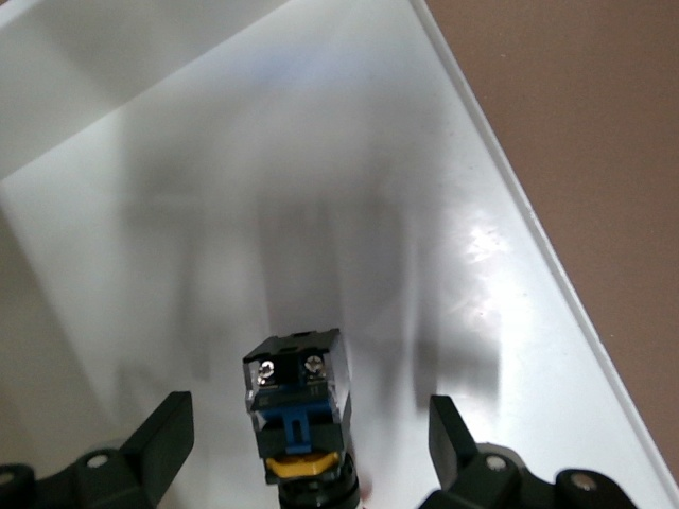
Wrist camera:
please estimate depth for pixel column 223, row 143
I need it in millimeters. It's roughly 164 mm from the lens.
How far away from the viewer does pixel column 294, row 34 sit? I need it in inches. 6.2 in.
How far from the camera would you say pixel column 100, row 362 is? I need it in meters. It's roughly 0.176 m from the lens.
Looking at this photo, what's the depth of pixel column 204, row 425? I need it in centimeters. It's roughly 17.0 cm from the lens.
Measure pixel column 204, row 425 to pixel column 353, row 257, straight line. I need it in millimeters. My estimate is 94 mm.
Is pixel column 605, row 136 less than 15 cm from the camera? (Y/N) N
